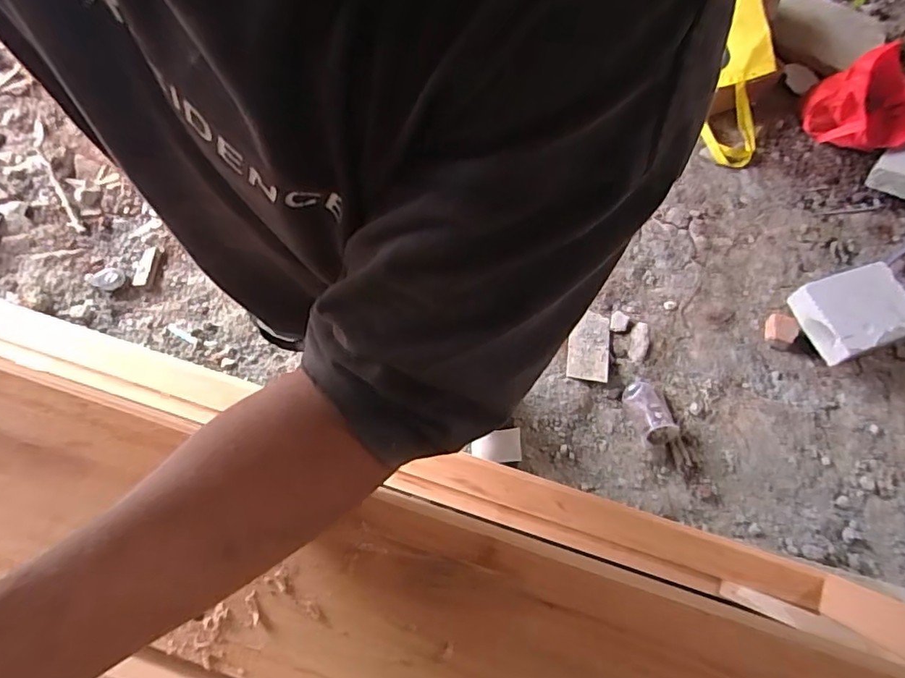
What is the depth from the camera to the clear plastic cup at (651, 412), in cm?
132.8
